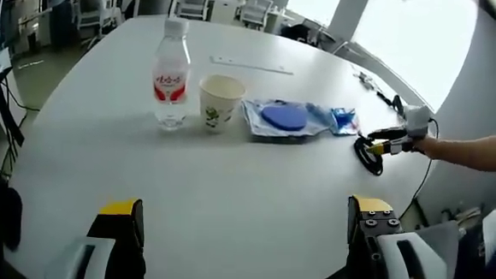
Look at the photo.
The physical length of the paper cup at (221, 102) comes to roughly 91 mm.
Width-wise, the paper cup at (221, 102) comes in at 61 mm.
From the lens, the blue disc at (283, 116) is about 381 mm away.
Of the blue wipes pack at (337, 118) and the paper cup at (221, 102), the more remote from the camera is the blue wipes pack.
